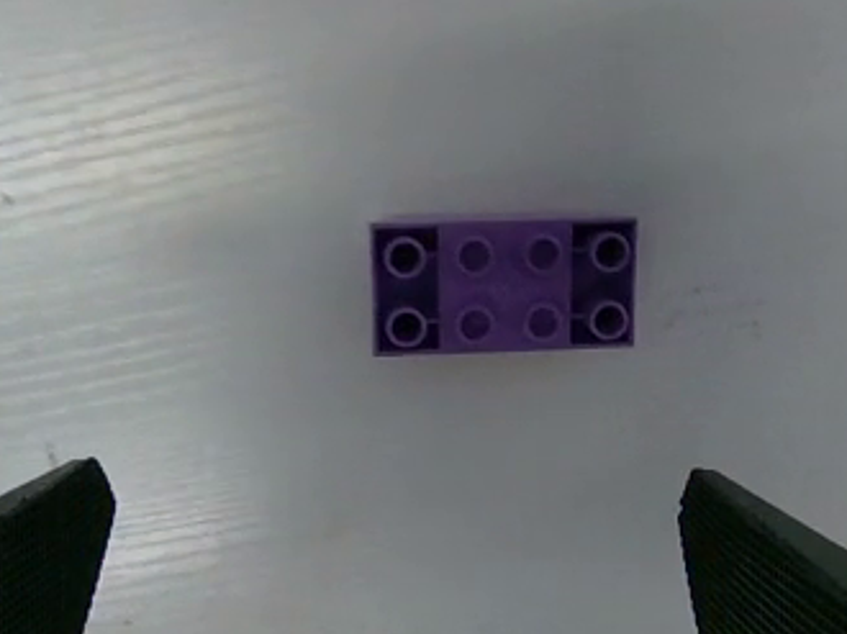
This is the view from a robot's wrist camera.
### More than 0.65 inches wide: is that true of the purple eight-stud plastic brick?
Yes

